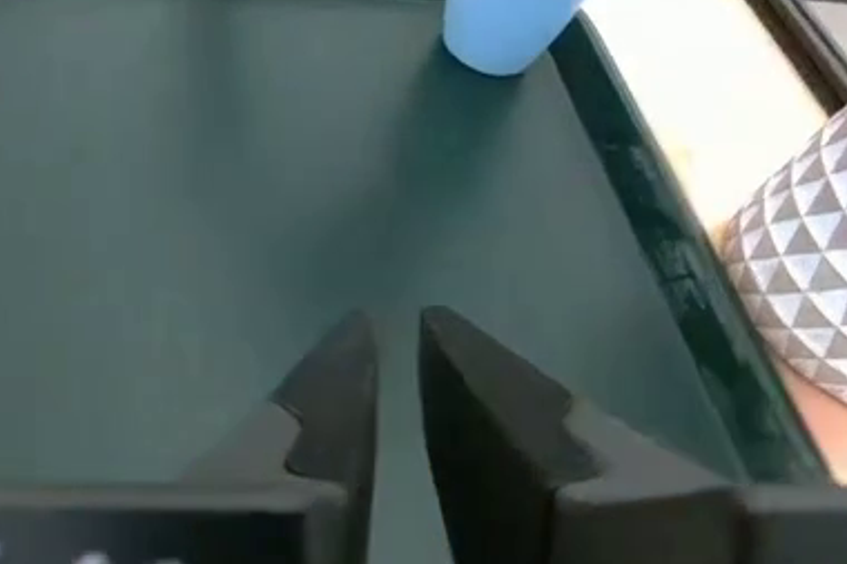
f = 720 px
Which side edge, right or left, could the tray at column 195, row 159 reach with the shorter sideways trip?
Left.
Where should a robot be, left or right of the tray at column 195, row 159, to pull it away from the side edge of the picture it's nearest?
Right.
